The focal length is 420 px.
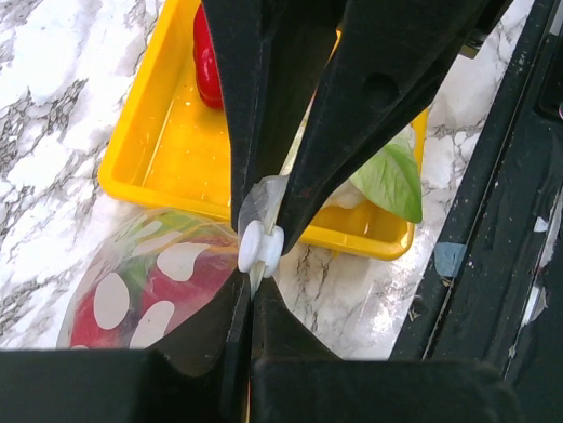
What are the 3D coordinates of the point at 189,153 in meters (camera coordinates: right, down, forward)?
(-0.087, -0.055, 0.400)

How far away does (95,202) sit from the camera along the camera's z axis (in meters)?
0.379

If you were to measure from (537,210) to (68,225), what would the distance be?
0.436m

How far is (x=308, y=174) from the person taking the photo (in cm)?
11.8

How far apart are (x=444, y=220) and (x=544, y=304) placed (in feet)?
0.367

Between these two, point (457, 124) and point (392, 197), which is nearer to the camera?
point (392, 197)

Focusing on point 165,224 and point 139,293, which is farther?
point 165,224

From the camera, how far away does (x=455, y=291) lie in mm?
377

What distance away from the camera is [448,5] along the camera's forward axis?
0.228ft

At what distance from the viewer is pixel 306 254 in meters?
0.376

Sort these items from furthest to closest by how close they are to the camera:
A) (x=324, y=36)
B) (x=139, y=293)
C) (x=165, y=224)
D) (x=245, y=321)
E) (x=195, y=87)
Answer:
(x=195, y=87), (x=165, y=224), (x=139, y=293), (x=324, y=36), (x=245, y=321)

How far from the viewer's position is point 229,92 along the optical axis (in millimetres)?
111

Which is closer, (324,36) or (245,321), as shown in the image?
(245,321)

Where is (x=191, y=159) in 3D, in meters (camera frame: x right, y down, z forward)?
(-0.084, -0.048, 0.397)

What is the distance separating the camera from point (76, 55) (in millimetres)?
433

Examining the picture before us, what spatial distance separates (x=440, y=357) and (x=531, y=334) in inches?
3.28

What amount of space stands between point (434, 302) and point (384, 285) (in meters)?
0.047

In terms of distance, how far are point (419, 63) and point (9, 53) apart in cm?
48.1

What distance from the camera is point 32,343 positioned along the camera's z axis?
0.333 metres

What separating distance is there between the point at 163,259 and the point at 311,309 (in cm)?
18.9

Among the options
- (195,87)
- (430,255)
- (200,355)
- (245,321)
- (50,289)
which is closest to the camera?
(200,355)

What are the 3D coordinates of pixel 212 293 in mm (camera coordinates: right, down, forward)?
(-29, 35, 178)

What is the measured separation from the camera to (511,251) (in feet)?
1.286
